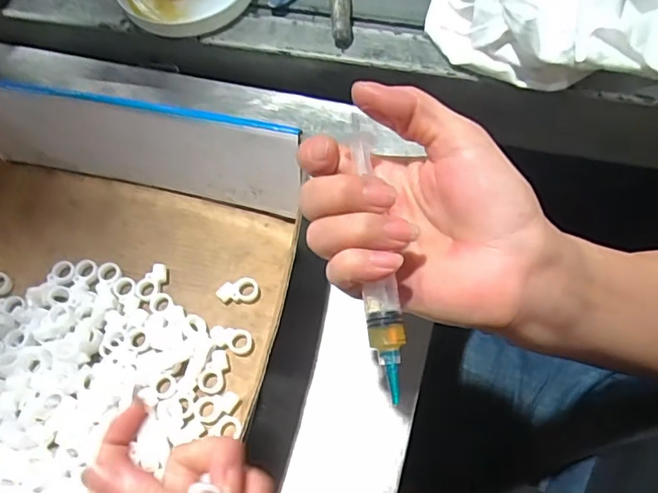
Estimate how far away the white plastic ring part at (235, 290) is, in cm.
39.9
